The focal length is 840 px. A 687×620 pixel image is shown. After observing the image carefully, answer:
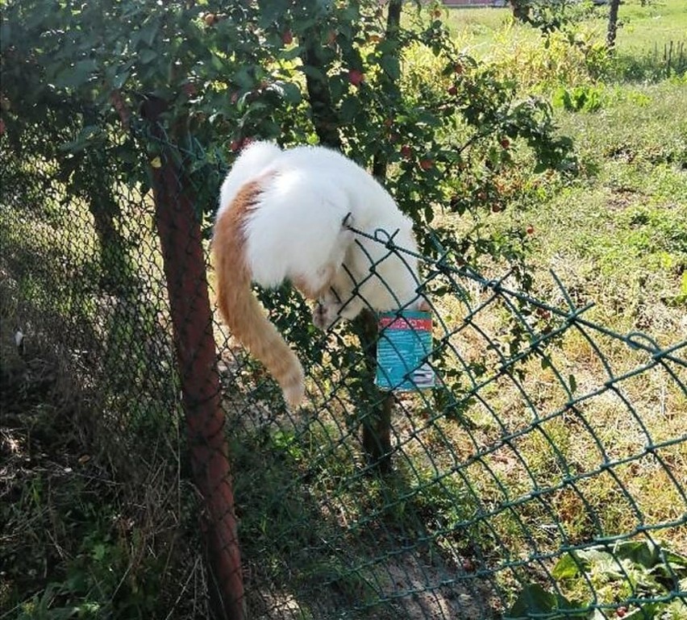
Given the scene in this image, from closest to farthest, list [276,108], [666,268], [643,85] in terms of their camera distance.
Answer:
[276,108]
[666,268]
[643,85]

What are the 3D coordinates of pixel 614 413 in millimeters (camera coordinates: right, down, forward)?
(1141, 434, 3537)

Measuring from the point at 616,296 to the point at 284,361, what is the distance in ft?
9.89

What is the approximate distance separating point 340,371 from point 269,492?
1.88 feet

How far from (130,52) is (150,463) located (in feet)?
4.21

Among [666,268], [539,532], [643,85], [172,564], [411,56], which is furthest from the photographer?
[643,85]

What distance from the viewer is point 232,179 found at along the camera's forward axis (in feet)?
6.10

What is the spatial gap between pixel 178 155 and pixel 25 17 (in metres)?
0.64

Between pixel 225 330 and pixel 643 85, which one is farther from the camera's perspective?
pixel 643 85

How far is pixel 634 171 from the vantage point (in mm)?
5973

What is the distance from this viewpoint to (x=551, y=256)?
191 inches

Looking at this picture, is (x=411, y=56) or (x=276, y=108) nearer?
(x=276, y=108)

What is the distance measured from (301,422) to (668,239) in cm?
264

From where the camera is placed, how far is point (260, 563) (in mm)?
2490

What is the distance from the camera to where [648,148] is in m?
6.26

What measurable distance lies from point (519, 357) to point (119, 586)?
162cm

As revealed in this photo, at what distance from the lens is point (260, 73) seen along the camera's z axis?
1.67 metres

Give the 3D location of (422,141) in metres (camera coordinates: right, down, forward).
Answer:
(0.22, -0.47, 2.34)

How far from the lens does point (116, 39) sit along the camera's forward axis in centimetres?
191

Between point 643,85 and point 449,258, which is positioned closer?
point 449,258

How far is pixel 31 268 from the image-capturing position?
353 centimetres

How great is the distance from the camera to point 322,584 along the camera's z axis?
226 cm

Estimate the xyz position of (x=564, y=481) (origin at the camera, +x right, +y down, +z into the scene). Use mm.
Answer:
(315, 246, 1203)
